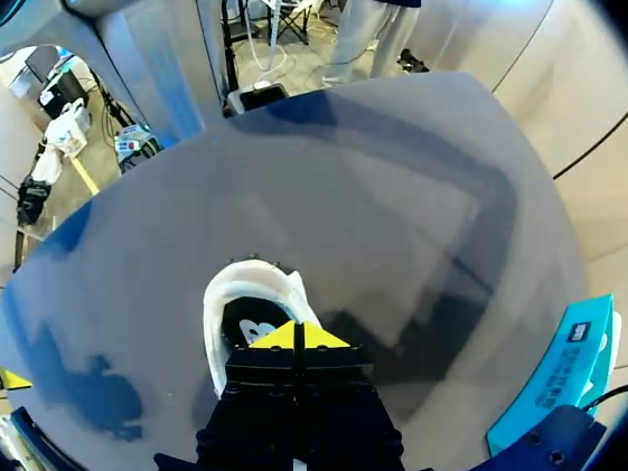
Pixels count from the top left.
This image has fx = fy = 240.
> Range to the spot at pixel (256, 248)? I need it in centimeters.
25.6cm
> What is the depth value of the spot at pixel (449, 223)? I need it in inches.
11.5in
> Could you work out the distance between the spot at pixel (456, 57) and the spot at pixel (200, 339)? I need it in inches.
84.7in
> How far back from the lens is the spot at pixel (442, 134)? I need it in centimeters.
34.7cm
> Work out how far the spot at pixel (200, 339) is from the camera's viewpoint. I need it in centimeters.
21.9cm
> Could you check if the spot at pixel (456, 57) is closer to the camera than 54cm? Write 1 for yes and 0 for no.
0
